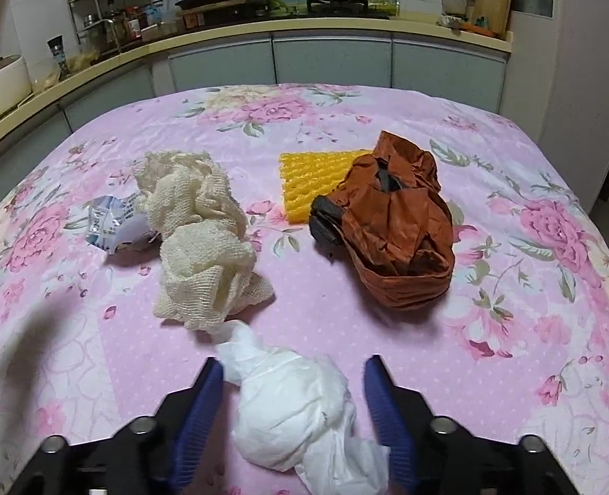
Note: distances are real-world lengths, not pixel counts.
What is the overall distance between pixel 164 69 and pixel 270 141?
95.8 centimetres

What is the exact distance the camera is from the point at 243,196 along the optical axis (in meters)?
0.215

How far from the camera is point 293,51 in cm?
86.2

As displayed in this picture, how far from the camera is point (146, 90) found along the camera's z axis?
0.927 meters

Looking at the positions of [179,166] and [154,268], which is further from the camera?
[154,268]

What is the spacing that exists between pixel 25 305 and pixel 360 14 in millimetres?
1179

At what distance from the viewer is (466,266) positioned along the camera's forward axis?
0.154 meters

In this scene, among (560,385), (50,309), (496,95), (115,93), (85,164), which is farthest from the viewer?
(496,95)

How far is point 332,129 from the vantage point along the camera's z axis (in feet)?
0.928

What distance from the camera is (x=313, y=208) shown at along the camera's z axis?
158 millimetres

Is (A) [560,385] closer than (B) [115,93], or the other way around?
(A) [560,385]

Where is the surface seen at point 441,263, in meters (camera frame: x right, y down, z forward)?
(0.049, 0.005, 0.107)

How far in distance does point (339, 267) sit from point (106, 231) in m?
0.134

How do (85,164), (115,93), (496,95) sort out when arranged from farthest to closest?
(496,95), (115,93), (85,164)

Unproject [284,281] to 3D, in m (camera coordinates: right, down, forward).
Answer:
(-0.010, 0.017, 0.158)

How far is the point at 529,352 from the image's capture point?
0.114 m

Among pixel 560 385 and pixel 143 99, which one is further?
pixel 143 99

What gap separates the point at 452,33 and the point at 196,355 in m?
1.051

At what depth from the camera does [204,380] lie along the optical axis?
0.097 m

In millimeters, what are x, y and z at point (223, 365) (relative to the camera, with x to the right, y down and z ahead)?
(-31, 45, 115)

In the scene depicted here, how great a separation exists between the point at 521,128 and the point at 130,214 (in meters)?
1.003

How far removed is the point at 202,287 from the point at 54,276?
145mm

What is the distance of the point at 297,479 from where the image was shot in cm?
9.0
